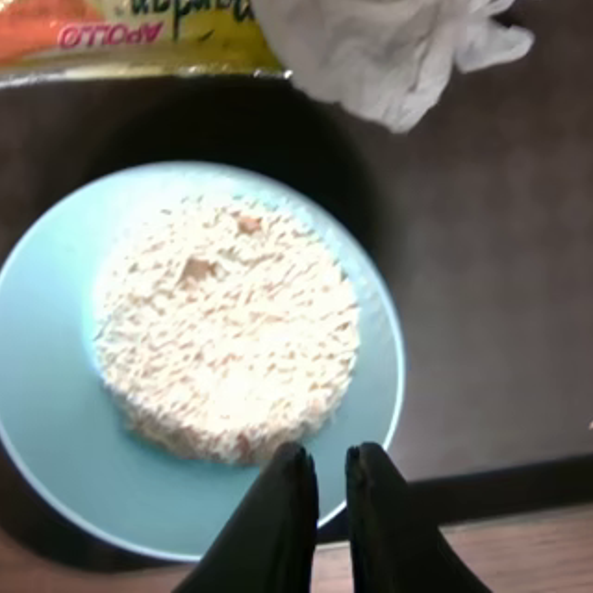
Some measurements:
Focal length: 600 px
### Which horizontal and vertical shift centers the end effector on the light blue bowl near <147, 499> in centimeters?
Left by 6 centimeters / down by 8 centimeters

### Alignment to the snack wrapper near <8, 6>, two components please: lateral and vertical. [centimeters]
Left by 10 centimeters / up by 6 centimeters

### Along the gripper's pointing direction, how far is the fingertip plane from the light blue bowl near <147, 499> in centimeters?
Approximately 7 centimeters

### Work out how far the snack wrapper near <8, 6> is from the camera's viewpoint. [centimeters]
Approximately 18 centimeters

